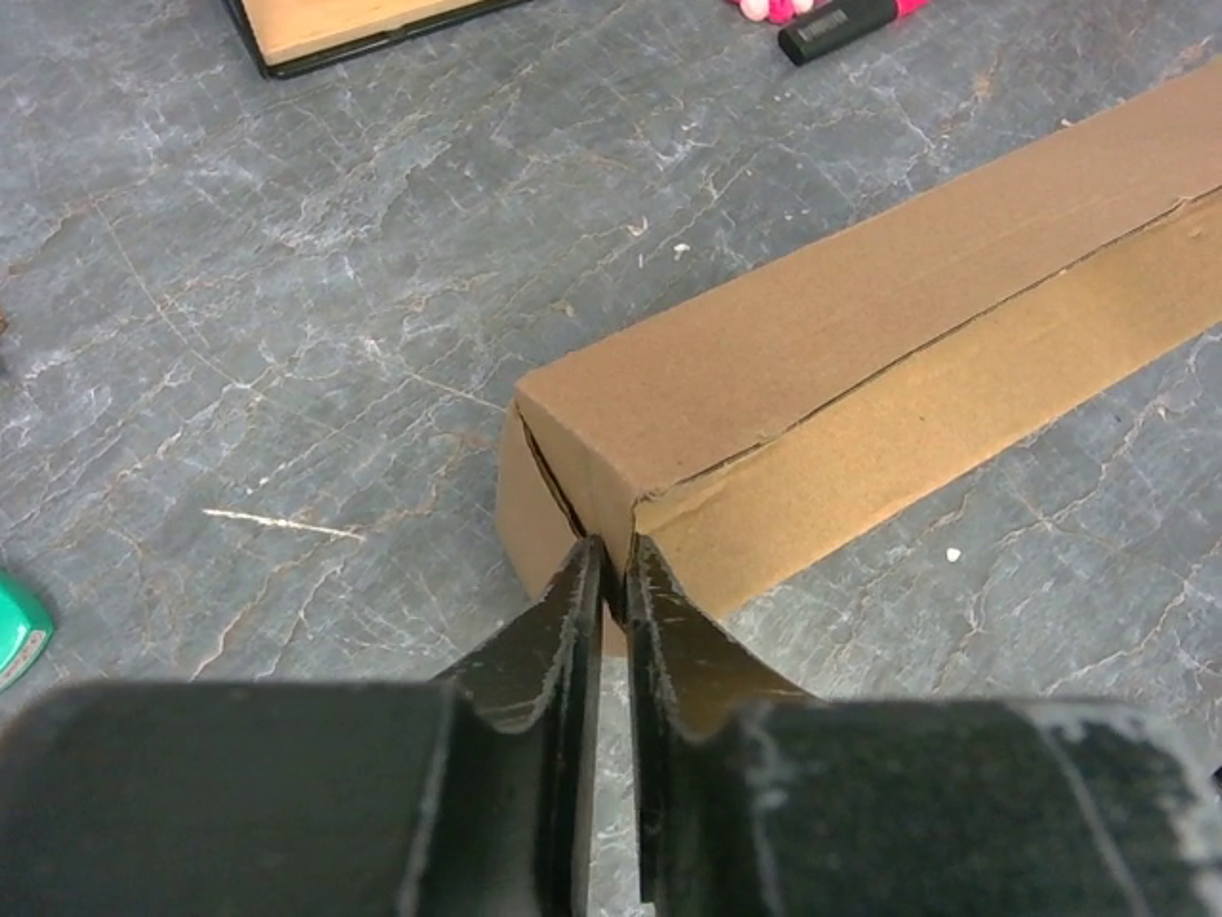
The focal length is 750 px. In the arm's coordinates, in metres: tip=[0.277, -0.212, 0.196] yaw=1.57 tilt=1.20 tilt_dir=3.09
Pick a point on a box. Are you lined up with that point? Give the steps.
Box: pixel (749, 428)
Spot straight below the gripper: (557, 637)
Gap right in the image ≈ 0.029 m
Gap up in the image ≈ 0.027 m
Image right, in the arm's axes = (cos(yaw), sin(yaw)) = (cos(1.57), sin(1.57)) = (0.001, 1.000)
Image up, in the arm's axes = (-sin(yaw), cos(yaw)) = (-1.000, 0.001)
Move = gap right × image right + gap up × image up = 0.029 × (0.001, 1.000) + 0.027 × (-1.000, 0.001) = (-0.027, 0.029) m
Goal = tip + move = (0.277, -0.212) + (-0.027, 0.029) = (0.250, -0.183) m
Distance to move = √((-0.027)² + 0.029²) = 0.040 m
Lined up (within 0.02 m)? 0.040 ≥ 0.02, so no
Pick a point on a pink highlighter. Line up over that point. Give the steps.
Pink highlighter: pixel (837, 29)
Spot straight below the gripper: (557, 637)
Gap right in the image ≈ 0.150 m
Gap up in the image ≈ 0.337 m
Image right, in the arm's axes = (cos(yaw), sin(yaw)) = (cos(1.57), sin(1.57)) = (0.001, 1.000)
Image up, in the arm's axes = (-sin(yaw), cos(yaw)) = (-1.000, 0.001)
Move = gap right × image right + gap up × image up = 0.150 × (0.001, 1.000) + 0.337 × (-1.000, 0.001) = (-0.337, 0.150) m
Goal = tip + move = (0.277, -0.212) + (-0.337, 0.150) = (-0.060, -0.062) m
Distance to move = √((-0.337)² + 0.150²) = 0.369 m
Lined up already (within 0.02 m)? 0.369 ≥ 0.02, so no
